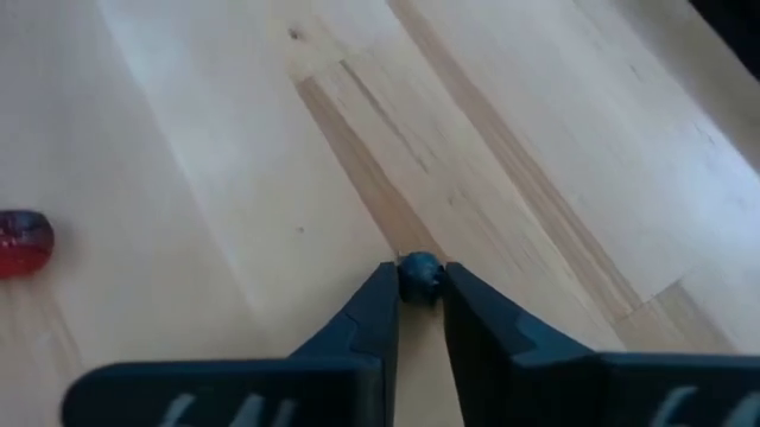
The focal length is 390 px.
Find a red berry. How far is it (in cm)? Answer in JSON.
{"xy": [24, 241], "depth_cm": 10.2}
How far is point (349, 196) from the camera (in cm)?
11.9
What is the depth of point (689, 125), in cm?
12.8
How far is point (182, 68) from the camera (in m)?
0.127
